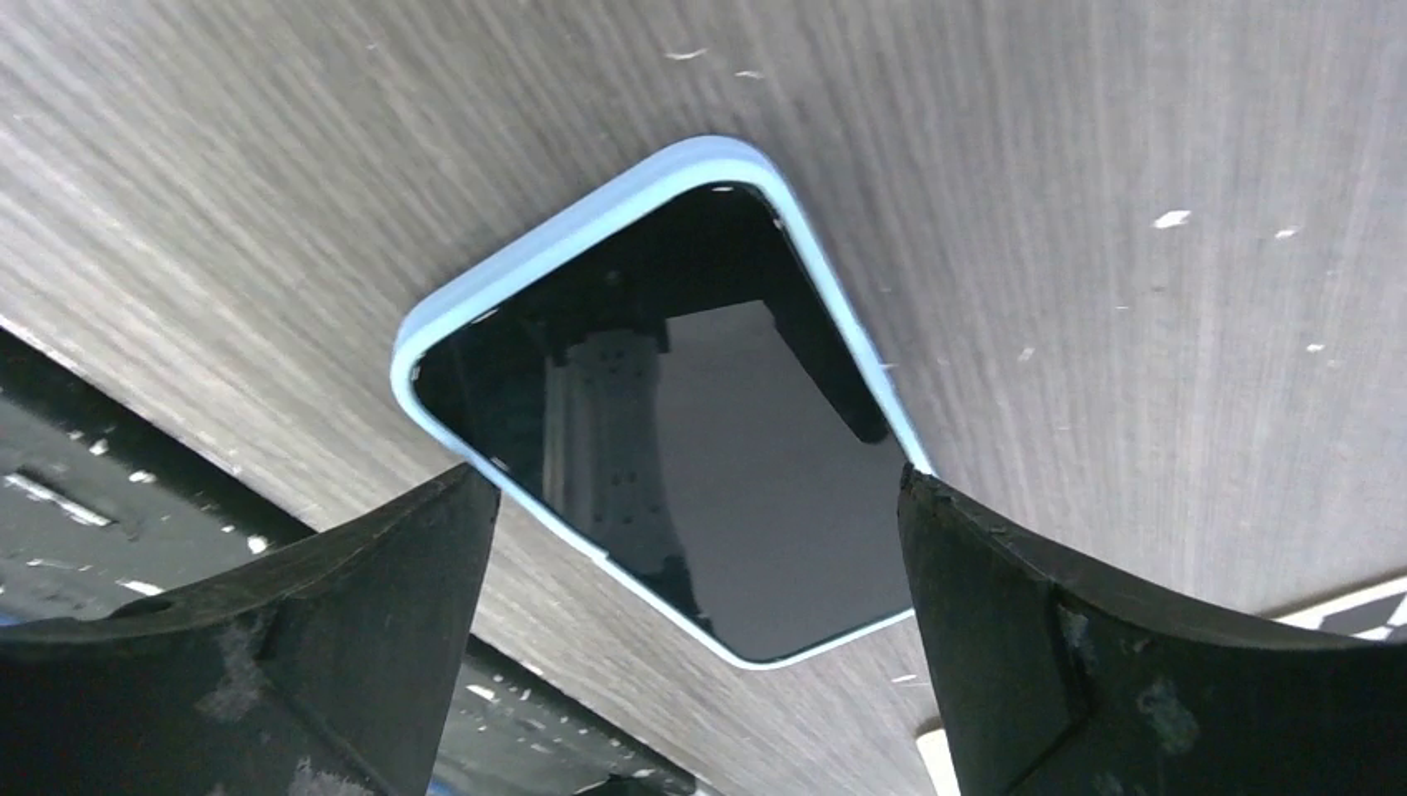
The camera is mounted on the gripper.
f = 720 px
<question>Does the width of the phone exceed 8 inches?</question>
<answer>Nope.</answer>
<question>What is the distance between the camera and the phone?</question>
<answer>Roughly 5.2 inches.</answer>
